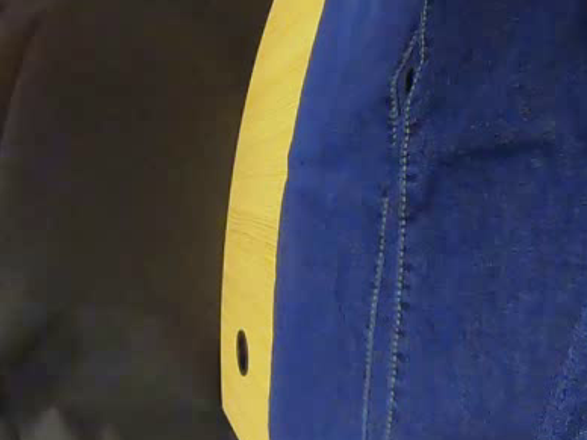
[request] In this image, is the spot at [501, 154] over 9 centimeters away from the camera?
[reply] yes
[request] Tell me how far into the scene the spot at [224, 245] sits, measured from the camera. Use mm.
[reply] ~711 millimeters
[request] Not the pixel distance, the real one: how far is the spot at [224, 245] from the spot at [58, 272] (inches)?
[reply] ~10 inches
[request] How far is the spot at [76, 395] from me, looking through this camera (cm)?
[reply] ~61 centimeters
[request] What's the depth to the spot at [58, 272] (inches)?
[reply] ~24 inches
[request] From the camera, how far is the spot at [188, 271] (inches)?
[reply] ~27 inches
